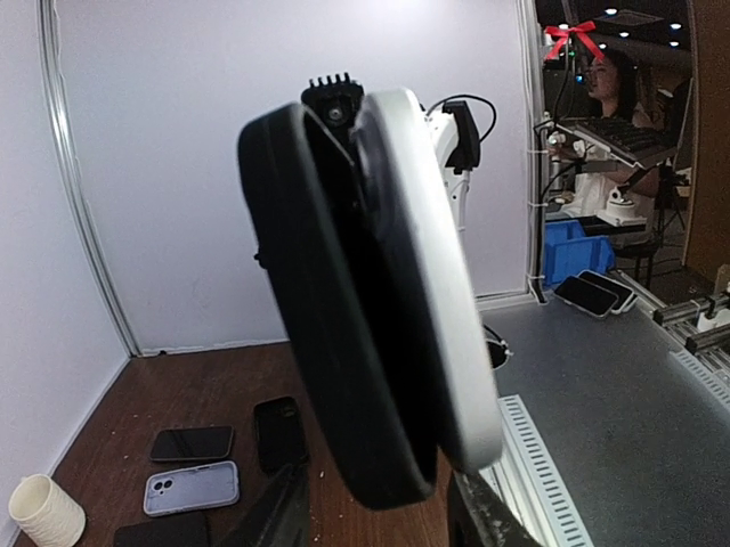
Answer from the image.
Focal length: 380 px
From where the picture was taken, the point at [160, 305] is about 833 mm away.
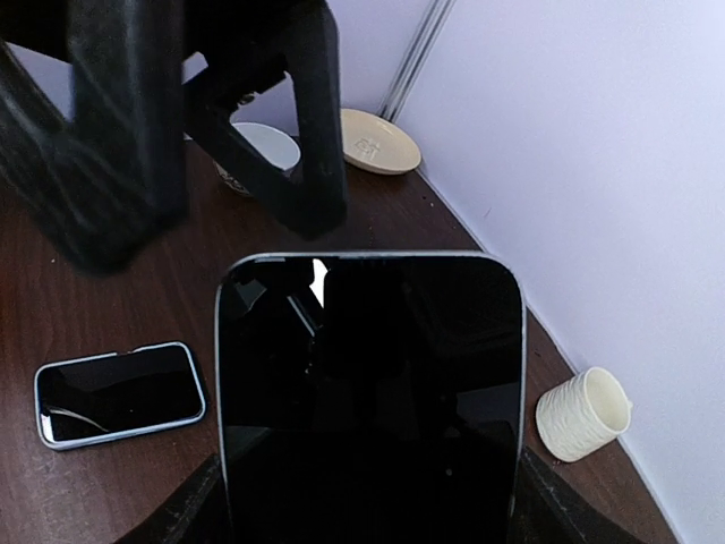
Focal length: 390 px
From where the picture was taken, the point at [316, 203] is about 114 mm away.
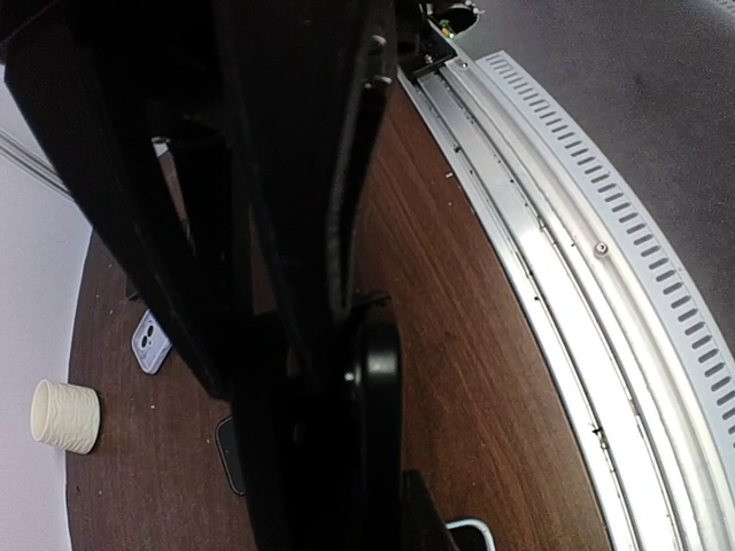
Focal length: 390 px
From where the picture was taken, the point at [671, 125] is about 263 mm away.
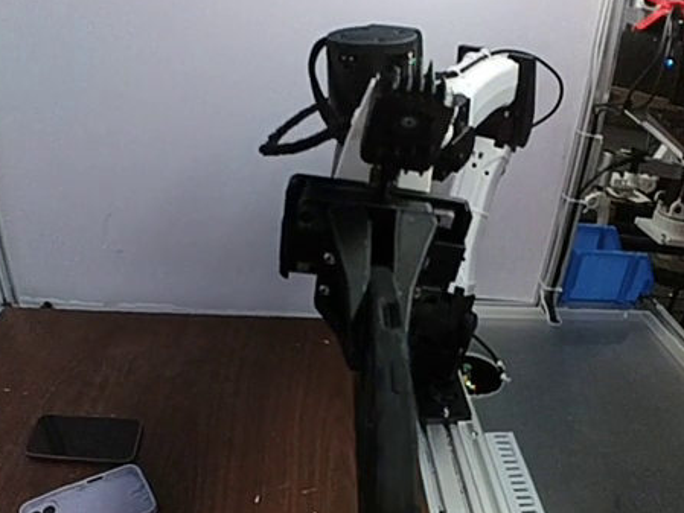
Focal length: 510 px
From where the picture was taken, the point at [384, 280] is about 231 mm away.
